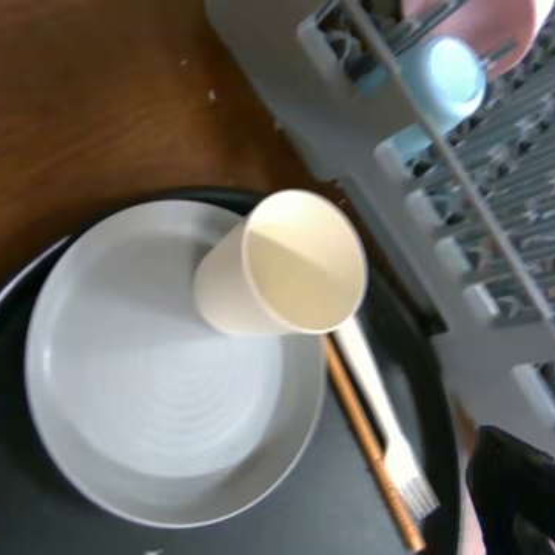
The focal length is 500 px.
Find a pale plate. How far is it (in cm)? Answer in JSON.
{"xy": [174, 407], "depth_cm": 30.1}
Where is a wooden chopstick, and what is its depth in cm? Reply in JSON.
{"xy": [336, 367], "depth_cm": 35.6}
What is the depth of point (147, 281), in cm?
30.9
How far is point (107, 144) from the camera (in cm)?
32.4
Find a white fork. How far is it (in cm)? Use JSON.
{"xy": [404, 470], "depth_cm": 36.3}
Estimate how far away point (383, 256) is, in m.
0.40
